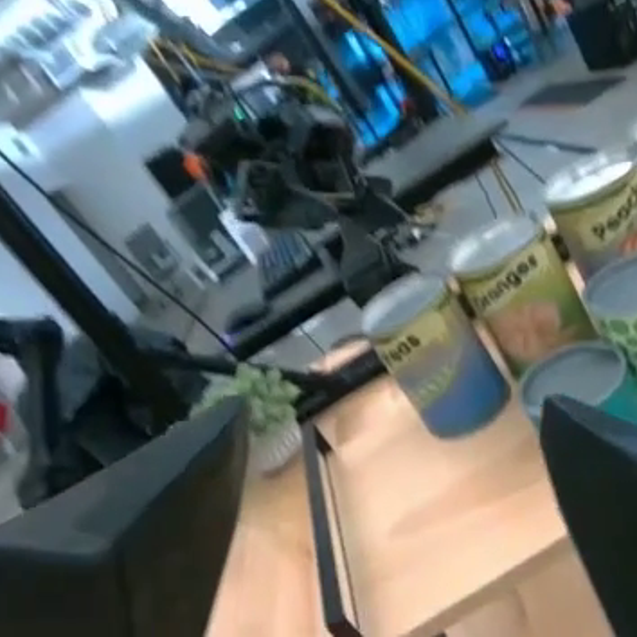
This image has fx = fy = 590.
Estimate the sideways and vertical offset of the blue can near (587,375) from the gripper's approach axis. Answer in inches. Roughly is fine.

5in right, then 4in down

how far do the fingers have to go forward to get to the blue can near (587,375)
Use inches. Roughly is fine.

8in

